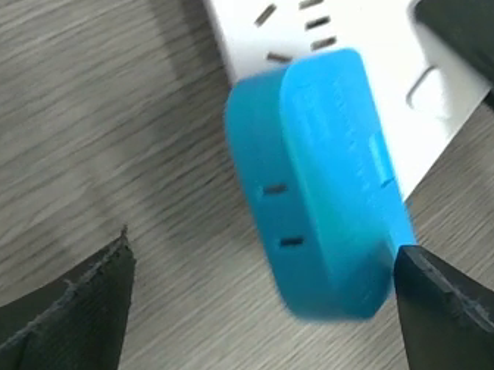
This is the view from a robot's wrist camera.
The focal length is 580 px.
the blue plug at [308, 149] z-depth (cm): 13
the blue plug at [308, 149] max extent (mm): 62
